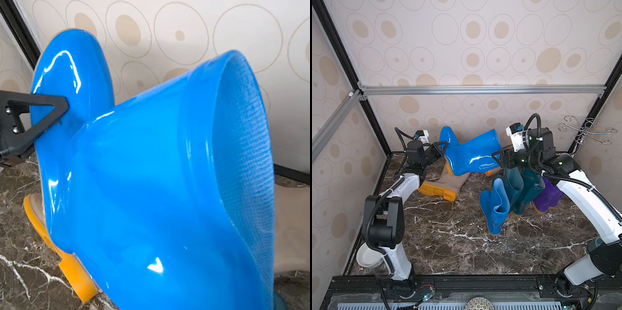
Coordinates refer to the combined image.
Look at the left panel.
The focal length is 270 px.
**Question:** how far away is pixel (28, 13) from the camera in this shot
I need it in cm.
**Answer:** 65.2 centimeters.

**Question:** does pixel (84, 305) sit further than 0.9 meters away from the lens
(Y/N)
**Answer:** N.

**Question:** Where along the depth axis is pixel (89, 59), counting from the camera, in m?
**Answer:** 0.308 meters.

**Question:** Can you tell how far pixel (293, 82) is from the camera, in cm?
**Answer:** 45.0 centimeters.

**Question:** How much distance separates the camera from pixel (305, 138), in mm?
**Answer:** 502 millimeters.

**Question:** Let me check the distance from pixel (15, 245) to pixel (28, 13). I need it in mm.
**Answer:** 503 millimeters.

